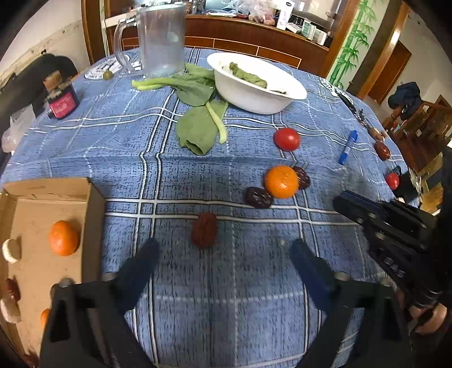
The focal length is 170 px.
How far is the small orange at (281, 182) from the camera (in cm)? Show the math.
Real size ≈ 3.1 cm
Endpoints: (281, 165), (281, 198)
Size in the image = 198 - 165 = 33 px
Depth = focal length * real size / size in the image = 170 * 3.1 / 33 = 16.0 cm
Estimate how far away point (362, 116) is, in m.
0.323
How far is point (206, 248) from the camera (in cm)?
14.0
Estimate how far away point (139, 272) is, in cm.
7.3
